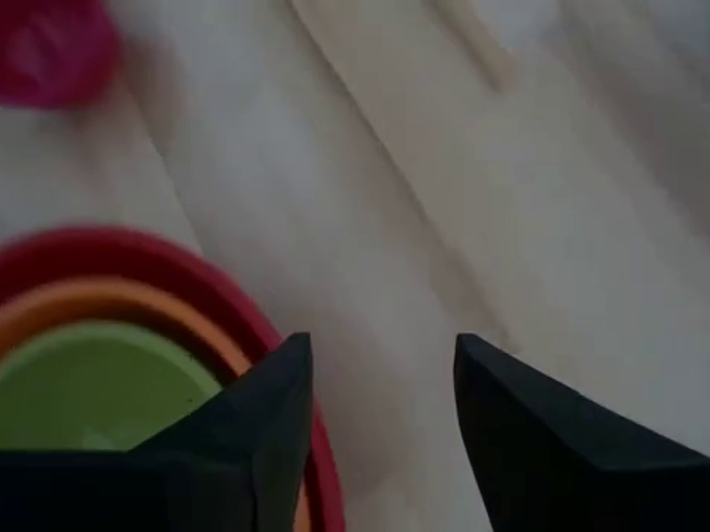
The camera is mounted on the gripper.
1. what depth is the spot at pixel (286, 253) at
30.3 cm.
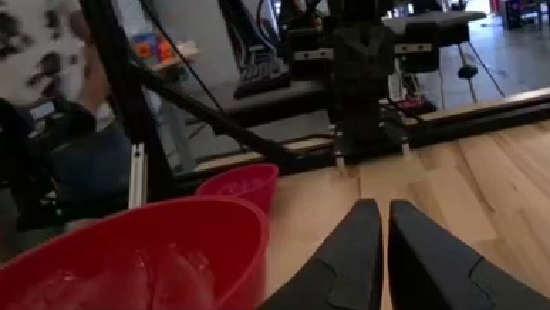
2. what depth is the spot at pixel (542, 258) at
38.1 cm.
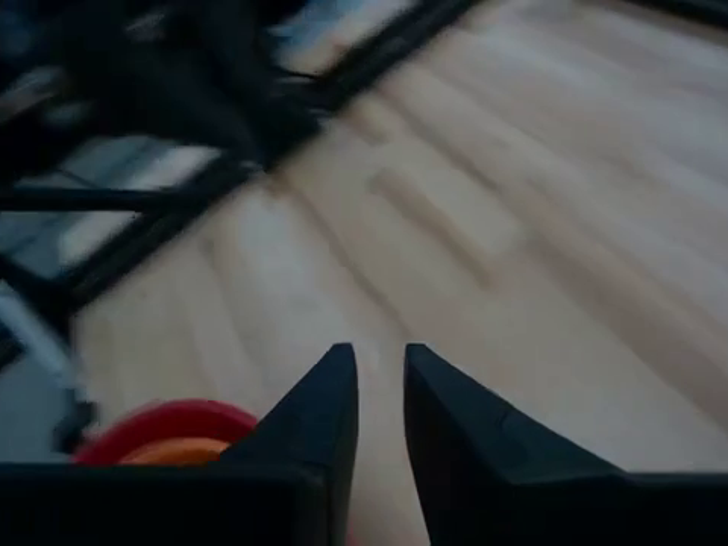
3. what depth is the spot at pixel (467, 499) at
6.8 cm.
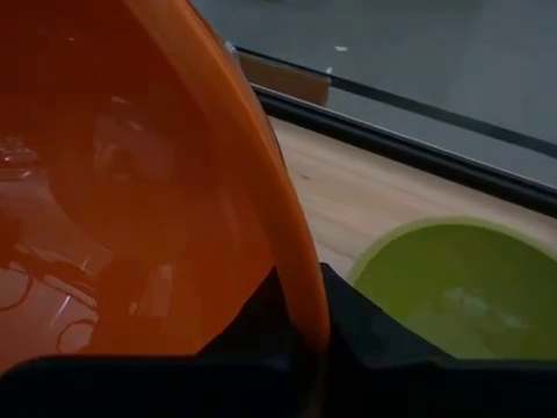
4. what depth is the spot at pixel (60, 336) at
13.8 cm.
